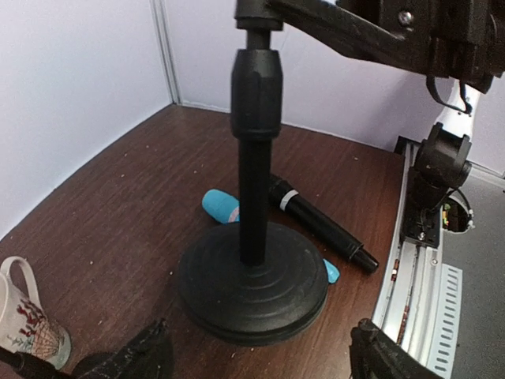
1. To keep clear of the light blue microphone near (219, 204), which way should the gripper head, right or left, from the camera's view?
right
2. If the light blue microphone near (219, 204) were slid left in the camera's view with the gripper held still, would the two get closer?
no
